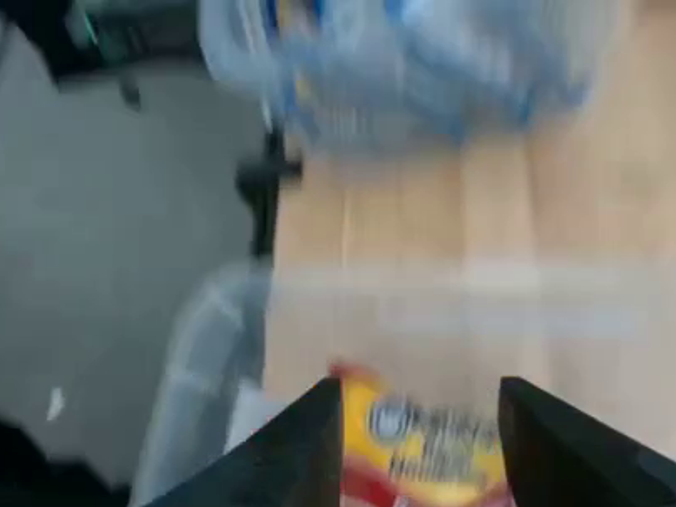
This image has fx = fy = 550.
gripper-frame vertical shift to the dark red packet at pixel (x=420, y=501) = 9.6 cm down.
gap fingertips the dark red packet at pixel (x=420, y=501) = 12.7 cm.
